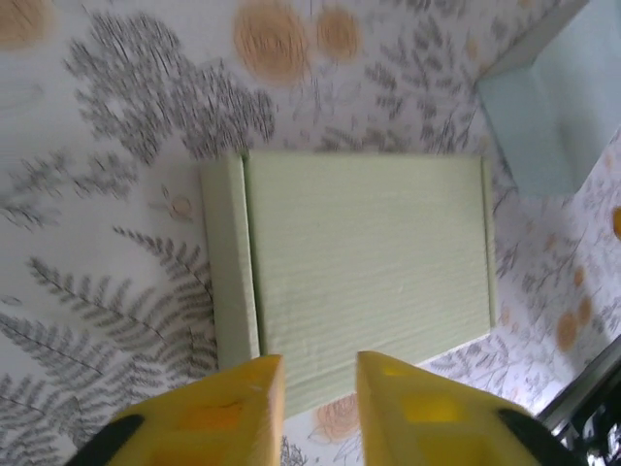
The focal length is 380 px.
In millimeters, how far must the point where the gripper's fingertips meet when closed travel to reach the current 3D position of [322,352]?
58

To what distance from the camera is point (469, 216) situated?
202mm

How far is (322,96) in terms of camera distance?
200 mm

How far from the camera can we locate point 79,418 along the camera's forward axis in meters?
0.143

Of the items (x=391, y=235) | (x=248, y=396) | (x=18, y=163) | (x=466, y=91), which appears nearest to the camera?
(x=248, y=396)

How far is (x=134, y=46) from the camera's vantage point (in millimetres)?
150

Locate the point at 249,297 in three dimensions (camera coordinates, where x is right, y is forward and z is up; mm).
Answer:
(-23, 137, -23)

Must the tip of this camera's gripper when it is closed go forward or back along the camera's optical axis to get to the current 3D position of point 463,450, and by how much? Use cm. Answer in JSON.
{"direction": "back", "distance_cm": 3.5}

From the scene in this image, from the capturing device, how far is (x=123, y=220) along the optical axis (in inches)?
5.90

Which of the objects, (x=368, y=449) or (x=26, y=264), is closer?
(x=368, y=449)

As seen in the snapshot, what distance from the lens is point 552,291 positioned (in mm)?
337

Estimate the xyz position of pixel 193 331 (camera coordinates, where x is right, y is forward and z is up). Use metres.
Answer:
(-0.053, 0.166, -0.043)

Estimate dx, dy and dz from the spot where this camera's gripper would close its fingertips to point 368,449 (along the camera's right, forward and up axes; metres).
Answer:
(0.011, -0.008, -0.015)

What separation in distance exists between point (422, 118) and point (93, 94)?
0.603ft

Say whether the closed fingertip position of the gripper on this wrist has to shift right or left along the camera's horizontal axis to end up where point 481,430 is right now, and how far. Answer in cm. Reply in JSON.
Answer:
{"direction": "right", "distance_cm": 2.4}

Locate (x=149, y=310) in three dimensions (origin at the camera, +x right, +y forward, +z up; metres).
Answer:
(-0.068, 0.156, -0.032)

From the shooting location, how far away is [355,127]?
0.212 meters

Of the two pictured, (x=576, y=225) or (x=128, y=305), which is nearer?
(x=128, y=305)

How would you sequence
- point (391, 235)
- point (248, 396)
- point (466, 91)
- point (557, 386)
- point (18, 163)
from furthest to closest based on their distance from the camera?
point (557, 386), point (466, 91), point (391, 235), point (18, 163), point (248, 396)

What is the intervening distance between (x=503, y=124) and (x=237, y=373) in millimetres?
269

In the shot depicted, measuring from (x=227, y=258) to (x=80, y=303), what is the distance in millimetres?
58

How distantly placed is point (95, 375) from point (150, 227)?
2.40 inches

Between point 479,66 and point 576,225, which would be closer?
point 479,66

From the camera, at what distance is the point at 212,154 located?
16.8cm

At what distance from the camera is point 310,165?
14.7cm

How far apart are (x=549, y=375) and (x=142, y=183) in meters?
0.369

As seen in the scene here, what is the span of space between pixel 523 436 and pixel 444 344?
0.142 metres
